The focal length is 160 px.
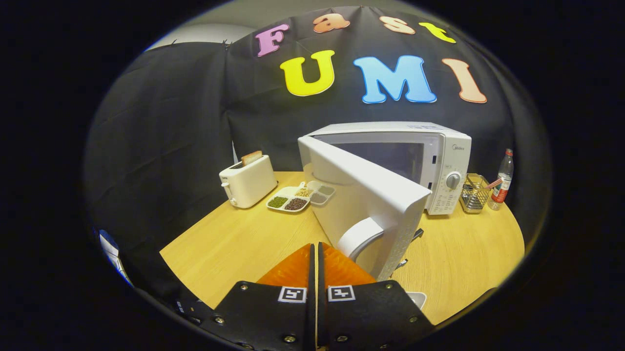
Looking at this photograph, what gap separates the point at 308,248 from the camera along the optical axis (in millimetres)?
132

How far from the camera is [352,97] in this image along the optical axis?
2.042 ft

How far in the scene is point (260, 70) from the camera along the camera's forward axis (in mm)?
672

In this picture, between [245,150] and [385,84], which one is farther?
[245,150]

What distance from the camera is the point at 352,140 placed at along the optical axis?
1.071 ft

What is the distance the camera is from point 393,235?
107 millimetres

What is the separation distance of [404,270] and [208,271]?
44.2cm

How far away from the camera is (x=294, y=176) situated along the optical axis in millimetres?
789

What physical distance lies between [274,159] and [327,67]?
656mm

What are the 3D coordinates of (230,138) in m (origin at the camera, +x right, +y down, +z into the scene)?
(-0.548, -0.313, 0.876)

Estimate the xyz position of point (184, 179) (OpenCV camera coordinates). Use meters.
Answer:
(-0.693, -0.015, 0.626)

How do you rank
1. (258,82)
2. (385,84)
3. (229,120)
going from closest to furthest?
1. (385,84)
2. (258,82)
3. (229,120)

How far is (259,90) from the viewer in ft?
2.394

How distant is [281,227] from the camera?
0.424 m

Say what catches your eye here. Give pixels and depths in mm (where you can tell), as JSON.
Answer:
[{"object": "bottle", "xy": [506, 177]}, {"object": "desk", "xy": [234, 243], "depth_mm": 371}]

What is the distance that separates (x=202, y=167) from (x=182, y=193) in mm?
209

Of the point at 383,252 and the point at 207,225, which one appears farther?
the point at 207,225

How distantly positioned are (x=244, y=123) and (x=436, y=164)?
3.169 feet
